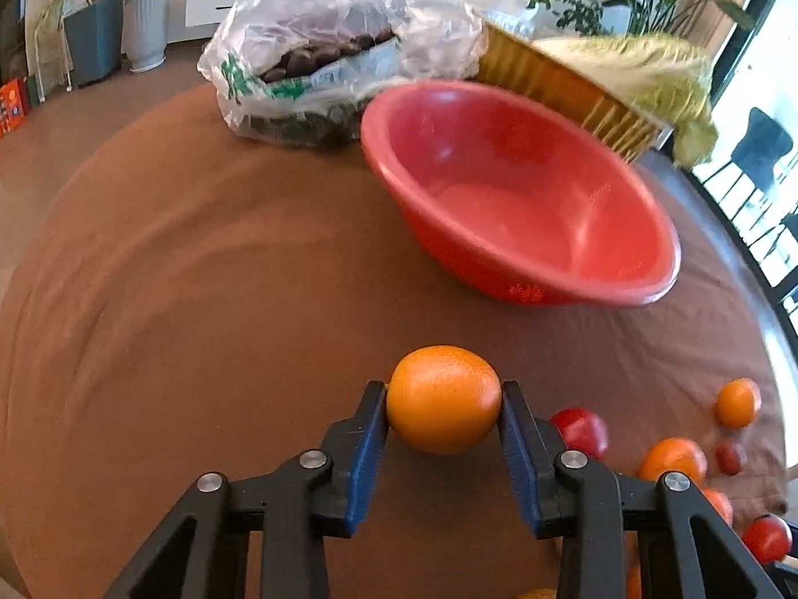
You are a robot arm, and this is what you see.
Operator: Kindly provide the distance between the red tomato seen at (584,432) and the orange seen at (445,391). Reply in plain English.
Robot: My estimate is 0.067 m.
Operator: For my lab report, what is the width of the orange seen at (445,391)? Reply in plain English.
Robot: Probably around 0.037 m.
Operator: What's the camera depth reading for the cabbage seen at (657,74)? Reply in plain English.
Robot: 0.221 m.
